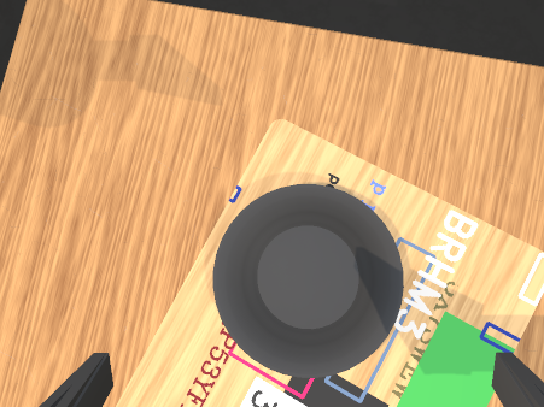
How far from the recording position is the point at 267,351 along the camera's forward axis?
353mm

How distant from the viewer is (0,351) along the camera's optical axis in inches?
15.65

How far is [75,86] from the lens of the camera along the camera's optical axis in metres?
0.41

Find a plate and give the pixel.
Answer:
[308,281]

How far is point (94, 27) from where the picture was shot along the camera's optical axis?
407 millimetres

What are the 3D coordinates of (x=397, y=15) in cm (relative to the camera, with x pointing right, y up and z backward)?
(29.5, 44.3, -104.6)

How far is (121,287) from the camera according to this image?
388mm

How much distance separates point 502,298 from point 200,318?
23.6 centimetres

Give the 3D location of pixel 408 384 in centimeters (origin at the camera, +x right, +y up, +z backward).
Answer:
(10.4, -13.8, -35.5)

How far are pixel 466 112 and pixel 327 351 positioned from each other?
0.713 feet

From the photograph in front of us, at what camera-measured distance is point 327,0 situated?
106.9 cm

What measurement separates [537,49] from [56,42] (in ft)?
3.31

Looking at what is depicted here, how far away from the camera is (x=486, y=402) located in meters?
0.35

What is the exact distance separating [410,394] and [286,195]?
0.18m

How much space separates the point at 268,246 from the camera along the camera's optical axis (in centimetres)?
37.1
